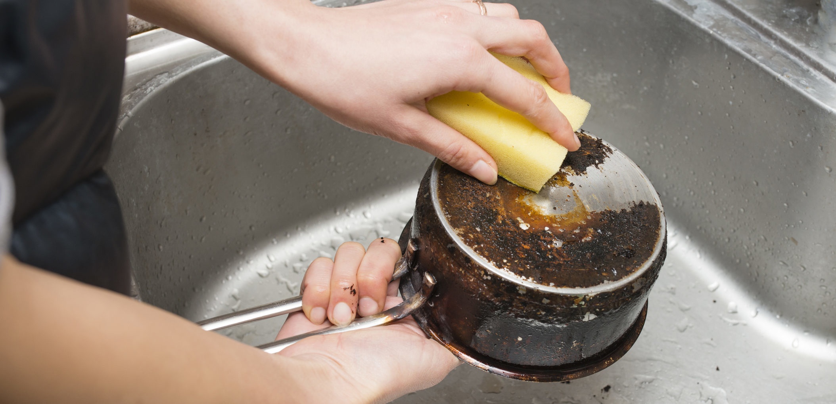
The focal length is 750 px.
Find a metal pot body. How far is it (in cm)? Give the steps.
Location: (516, 306)
Edges: (400, 241), (626, 349)
Apparent span = √((626 − 400)² + (349 − 241)²) = 250 px
Actual span ≈ 14.3 cm
Depth = focal length × actual span ÷ apparent span = 750 × 14.3 ÷ 250 = 42.9 cm
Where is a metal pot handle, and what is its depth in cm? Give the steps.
Location: (330, 330)
Edges: (198, 324), (434, 286)
Apparent span = √((434 − 198)² + (324 − 286)²) = 239 px
Actual span ≈ 14.6 cm
Depth = focal length × actual span ÷ apparent span = 750 × 14.6 ÷ 239 = 45.8 cm
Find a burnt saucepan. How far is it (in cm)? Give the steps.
Location: (522, 268)
Edges: (205, 328), (663, 238)
Apparent span = √((663 − 205)² + (328 − 238)²) = 467 px
Actual span ≈ 27.2 cm
Depth = focal length × actual span ÷ apparent span = 750 × 27.2 ÷ 467 = 43.7 cm
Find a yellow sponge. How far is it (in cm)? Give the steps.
Location: (510, 129)
Edges: (431, 99), (565, 149)
Apparent span = √((565 − 431)² + (149 − 99)²) = 143 px
Actual span ≈ 8.5 cm
Depth = focal length × actual span ÷ apparent span = 750 × 8.5 ÷ 143 = 44.6 cm
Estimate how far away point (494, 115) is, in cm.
45.2
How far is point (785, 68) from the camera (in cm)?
60.7
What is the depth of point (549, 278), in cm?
40.9
